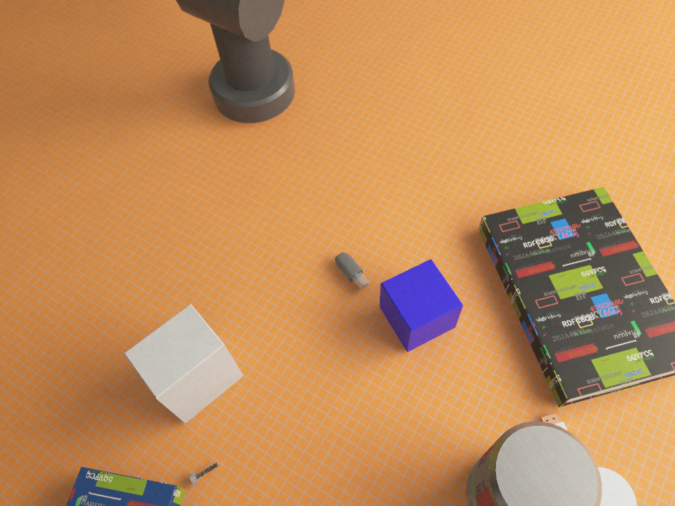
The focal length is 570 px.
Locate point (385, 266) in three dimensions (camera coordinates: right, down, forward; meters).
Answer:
(0.049, 0.014, 0.586)

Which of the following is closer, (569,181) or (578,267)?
(578,267)

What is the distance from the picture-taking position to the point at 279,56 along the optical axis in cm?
70.0

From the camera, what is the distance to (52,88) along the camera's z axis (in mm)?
741

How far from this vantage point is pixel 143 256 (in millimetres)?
606

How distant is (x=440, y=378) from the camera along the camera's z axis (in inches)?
20.66

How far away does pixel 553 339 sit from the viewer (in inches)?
20.14

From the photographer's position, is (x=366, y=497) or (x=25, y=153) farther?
(x=25, y=153)

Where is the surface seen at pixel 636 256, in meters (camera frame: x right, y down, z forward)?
(0.290, 0.004, 0.549)

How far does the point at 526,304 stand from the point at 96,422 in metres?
0.412

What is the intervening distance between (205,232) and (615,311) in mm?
419

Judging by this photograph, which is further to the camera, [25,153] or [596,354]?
[25,153]

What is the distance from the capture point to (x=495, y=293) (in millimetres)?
565

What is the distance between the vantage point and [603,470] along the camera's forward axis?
460 mm

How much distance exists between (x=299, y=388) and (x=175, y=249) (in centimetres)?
20.7

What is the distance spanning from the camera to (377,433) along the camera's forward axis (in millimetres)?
502

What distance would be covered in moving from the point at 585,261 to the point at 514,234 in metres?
0.071
